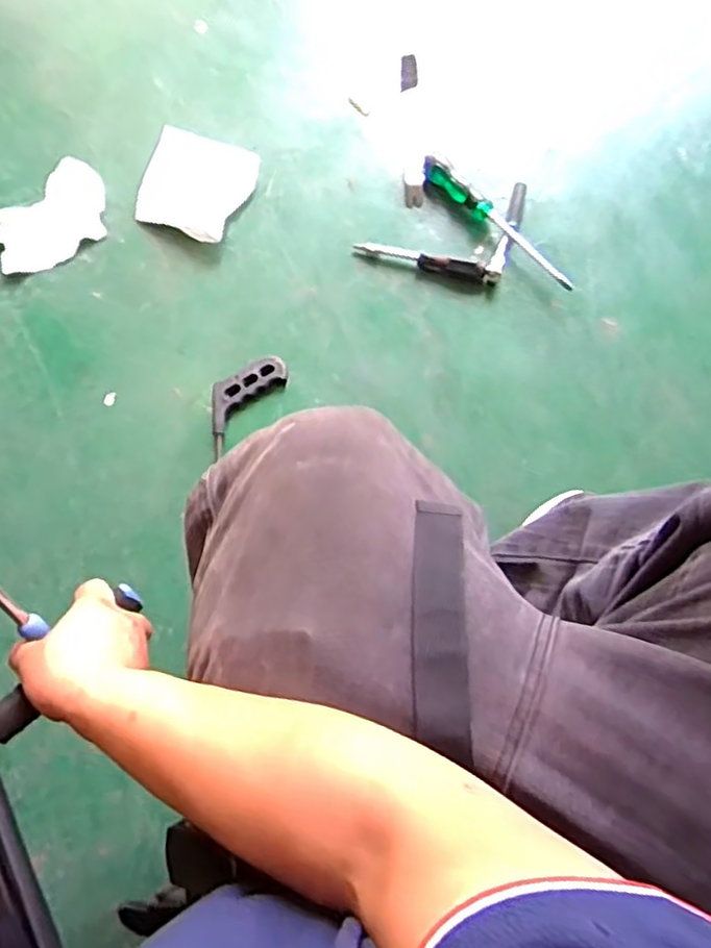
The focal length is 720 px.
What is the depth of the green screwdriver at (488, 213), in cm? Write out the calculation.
Edges: (423, 170), (573, 285)
Physical size parallel to the image plane ≈ 24.9 cm
Apparent size = √((573 − 423)² + (285 − 170)²) = 189 px
Depth = focal length × physical size / apparent size = 720 × 24.9 / 189 = 94.9 cm
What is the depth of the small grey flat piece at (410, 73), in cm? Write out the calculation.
Edges: (409, 54), (409, 90)
Physical size parallel to the image plane ≈ 5.2 cm
Apparent size = 90 − 54 = 36 px
Depth = focal length × physical size / apparent size = 720 × 5.2 / 36 = 104.0 cm
